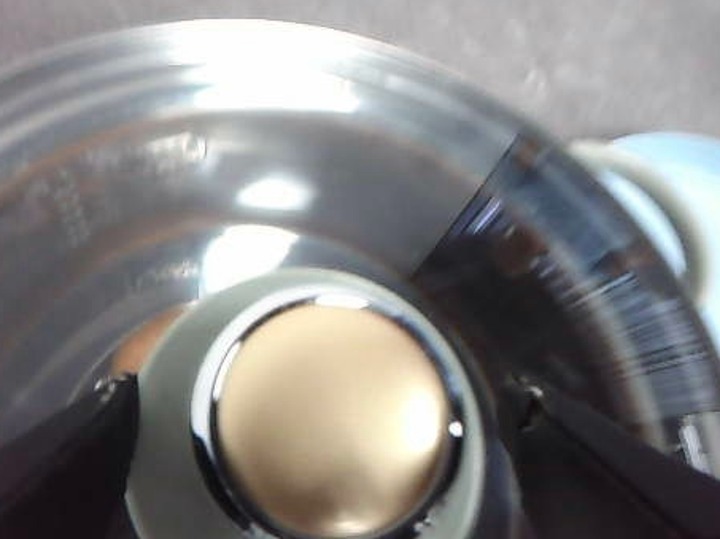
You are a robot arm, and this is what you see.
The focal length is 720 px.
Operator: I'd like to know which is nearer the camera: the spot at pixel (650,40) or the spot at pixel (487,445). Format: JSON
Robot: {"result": "spot at pixel (487,445)"}
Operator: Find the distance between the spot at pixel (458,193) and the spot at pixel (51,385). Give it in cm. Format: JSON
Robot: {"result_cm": 13.4}
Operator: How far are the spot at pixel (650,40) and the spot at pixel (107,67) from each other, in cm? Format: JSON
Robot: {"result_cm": 34.1}
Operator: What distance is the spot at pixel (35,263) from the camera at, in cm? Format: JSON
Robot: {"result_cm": 20.5}
